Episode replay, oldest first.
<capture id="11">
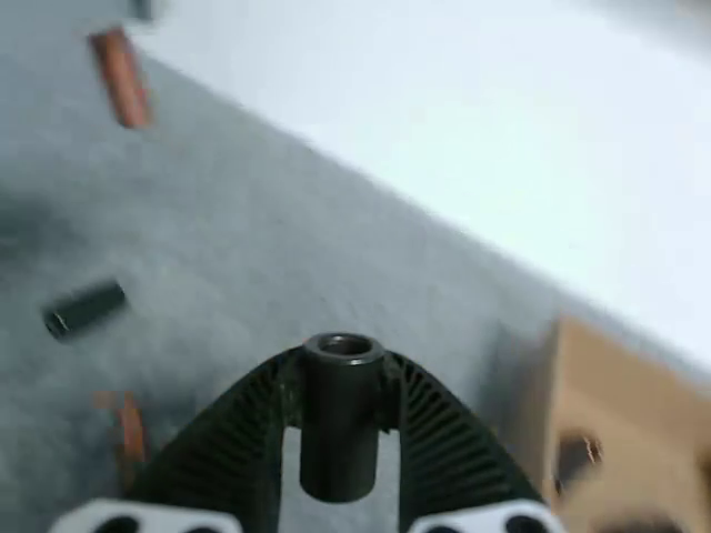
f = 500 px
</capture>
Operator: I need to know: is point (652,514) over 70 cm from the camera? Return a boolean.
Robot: False
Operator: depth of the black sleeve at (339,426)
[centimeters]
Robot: 11.6 cm
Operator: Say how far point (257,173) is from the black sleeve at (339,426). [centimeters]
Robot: 34.4 cm
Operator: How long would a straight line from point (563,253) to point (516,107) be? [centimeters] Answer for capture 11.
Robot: 13.7 cm
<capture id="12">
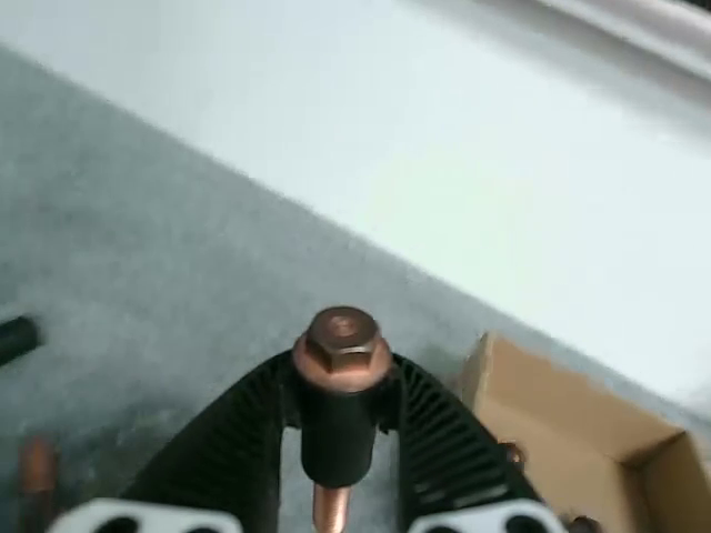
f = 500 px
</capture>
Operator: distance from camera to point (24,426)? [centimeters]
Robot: 21.5 cm
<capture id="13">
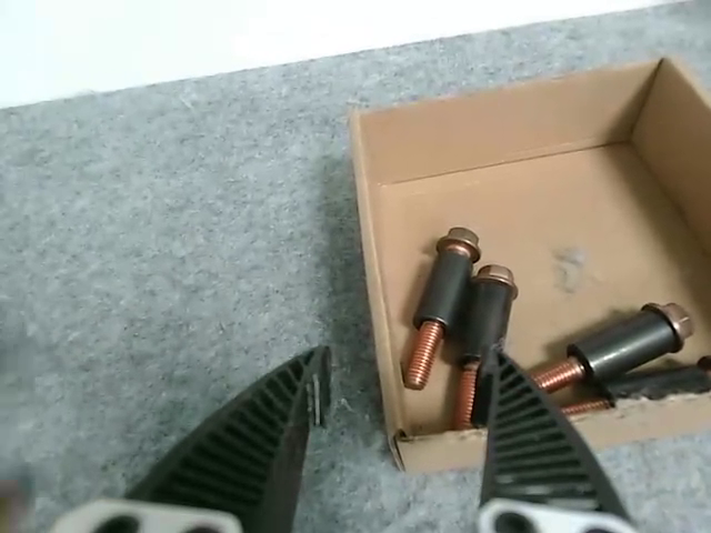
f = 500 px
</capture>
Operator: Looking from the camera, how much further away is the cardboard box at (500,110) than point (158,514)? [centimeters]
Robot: 17.2 cm
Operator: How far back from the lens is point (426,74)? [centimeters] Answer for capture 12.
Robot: 42.4 cm
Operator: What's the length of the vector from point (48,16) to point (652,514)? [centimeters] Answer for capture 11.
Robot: 69.3 cm
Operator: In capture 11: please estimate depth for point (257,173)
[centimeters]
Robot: 42.7 cm
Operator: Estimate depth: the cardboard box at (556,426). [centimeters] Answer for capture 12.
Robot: 34.9 cm
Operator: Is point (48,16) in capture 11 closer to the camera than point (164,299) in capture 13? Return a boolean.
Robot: False
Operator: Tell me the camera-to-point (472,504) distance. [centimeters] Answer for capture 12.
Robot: 7.9 cm
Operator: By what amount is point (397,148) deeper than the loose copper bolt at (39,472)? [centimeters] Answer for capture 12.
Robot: 25.5 cm
